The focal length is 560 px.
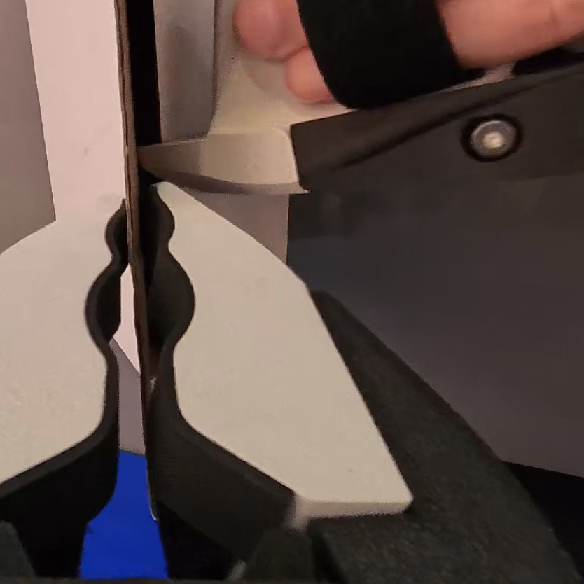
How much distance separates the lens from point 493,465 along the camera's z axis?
79mm

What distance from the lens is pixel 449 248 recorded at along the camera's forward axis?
264mm

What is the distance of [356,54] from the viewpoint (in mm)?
104

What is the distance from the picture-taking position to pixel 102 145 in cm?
23.9

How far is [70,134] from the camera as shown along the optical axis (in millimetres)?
249

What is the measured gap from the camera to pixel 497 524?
0.239ft
